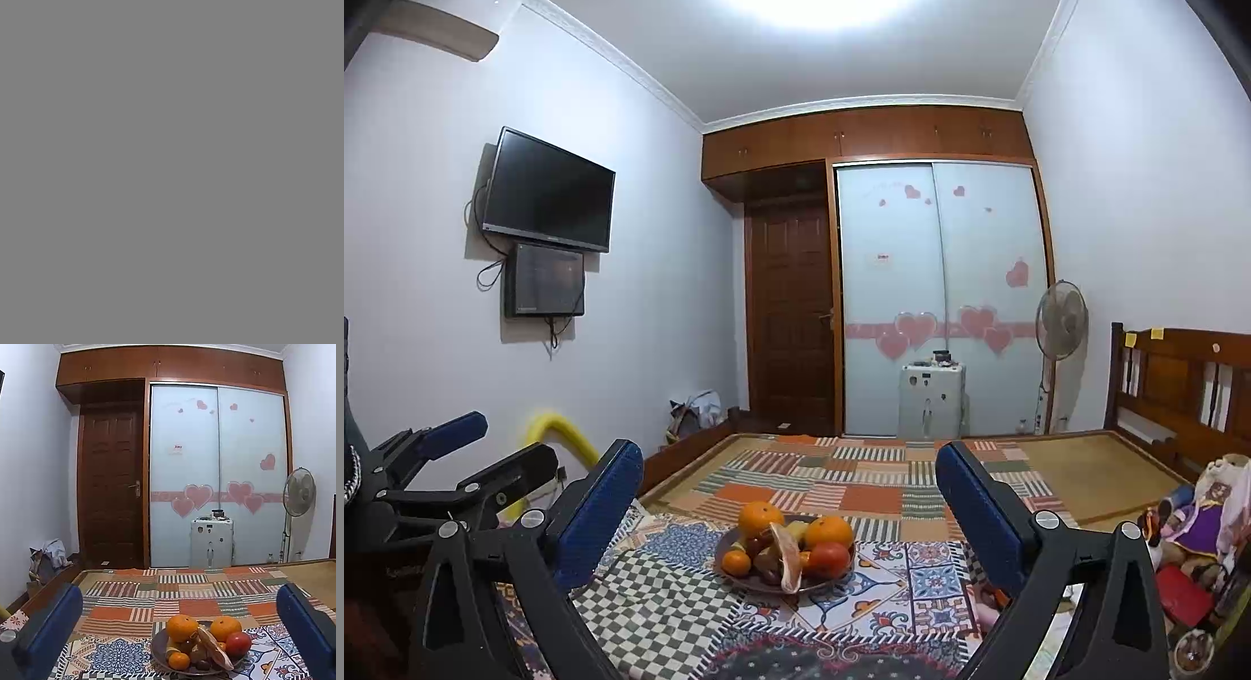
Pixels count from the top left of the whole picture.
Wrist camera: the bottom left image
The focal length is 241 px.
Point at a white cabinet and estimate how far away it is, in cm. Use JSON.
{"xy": [212, 541], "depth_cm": 201.9}
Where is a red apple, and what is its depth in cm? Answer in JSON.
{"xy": [238, 644], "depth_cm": 39.0}
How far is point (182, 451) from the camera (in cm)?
232.1
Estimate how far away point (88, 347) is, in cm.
204.1
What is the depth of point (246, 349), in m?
2.179
